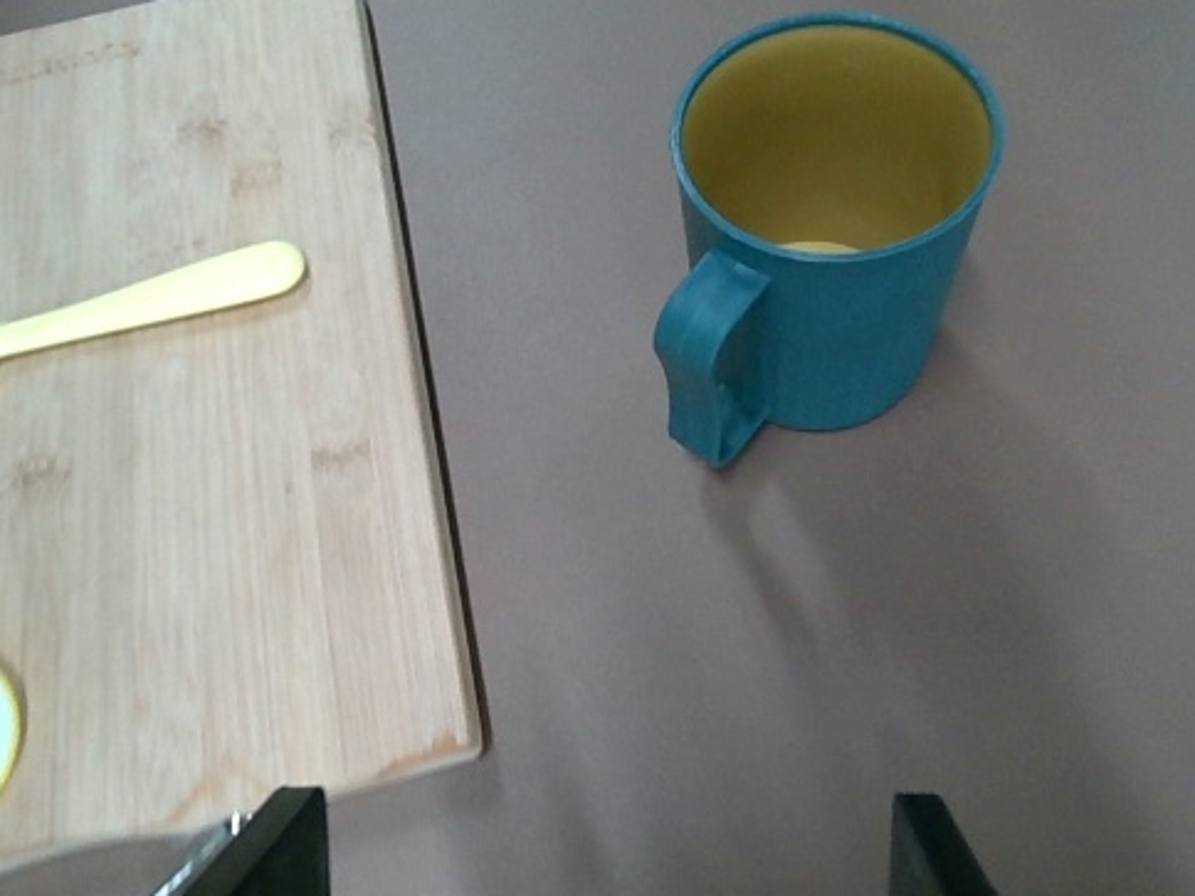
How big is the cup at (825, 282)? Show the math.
Real size ≈ 12.0 cm
Endpoints: (813, 429), (848, 13)
Size in the image = √((848 − 813)² + (429 − 13)²) = 417 px
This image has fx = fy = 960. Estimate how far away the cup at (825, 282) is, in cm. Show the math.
Depth = focal length × real size ÷ size in the image = 960 × 12.0 ÷ 417 = 27.6 cm
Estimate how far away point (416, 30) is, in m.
0.409
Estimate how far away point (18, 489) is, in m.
0.302
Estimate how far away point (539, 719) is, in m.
0.275
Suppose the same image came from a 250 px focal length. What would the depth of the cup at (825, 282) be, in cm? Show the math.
Depth = focal length × real size ÷ size in the image = 250 × 12.0 ÷ 417 = 7.2 cm
